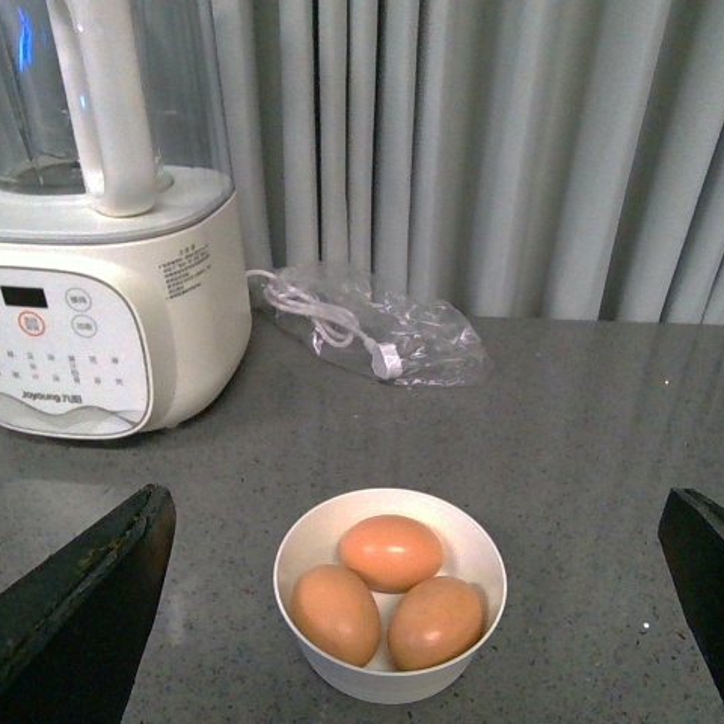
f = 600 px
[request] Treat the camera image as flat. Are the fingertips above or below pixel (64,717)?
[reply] The fingertips appear above pixel (64,717) in the camera image.
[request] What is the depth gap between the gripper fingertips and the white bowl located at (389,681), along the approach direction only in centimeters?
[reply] The white bowl located at (389,681) is 8.4 centimeters ahead.
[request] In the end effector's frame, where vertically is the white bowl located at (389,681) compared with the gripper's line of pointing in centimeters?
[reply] A correction of 18.2 centimeters down.
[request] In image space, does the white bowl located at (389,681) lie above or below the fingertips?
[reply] In the picture, the white bowl located at (389,681) is below the fingertips.
